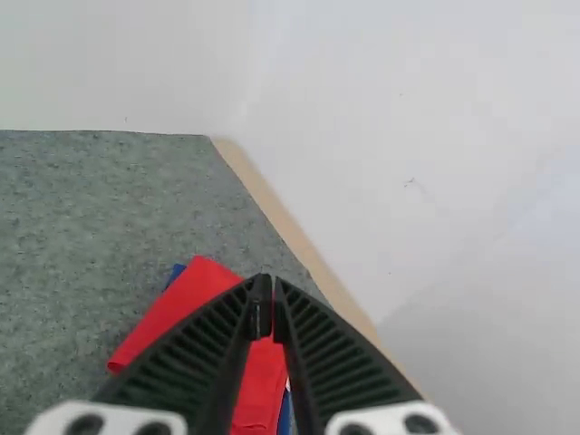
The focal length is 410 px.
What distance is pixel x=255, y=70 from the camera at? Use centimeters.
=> Its depth is about 66.7 cm.
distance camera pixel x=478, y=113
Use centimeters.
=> Maybe 45.6 cm.
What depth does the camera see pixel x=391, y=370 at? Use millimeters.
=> Roughly 91 mm from the viewpoint.
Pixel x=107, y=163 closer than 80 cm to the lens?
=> yes
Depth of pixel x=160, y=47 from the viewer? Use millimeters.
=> Its depth is about 545 mm.
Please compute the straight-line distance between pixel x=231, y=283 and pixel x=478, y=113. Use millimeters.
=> Straight line: 331 mm.
